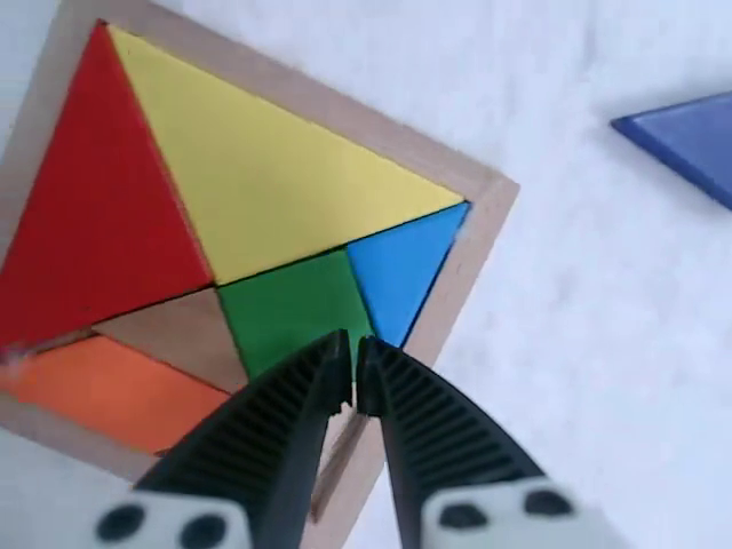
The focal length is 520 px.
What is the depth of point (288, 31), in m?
0.15
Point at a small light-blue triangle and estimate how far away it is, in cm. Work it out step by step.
Location: (400, 269)
Edges: (360, 239), (435, 277)
Size in pixels = √((435 - 360)² + (277 - 239)²) = 84 px
Physical size ≈ 2.3 cm
Distance from the camera = focal length × physical size / size in pixels = 520 × 2.3 / 84 = 14.2 cm
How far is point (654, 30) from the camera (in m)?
0.15
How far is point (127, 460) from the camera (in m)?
0.15
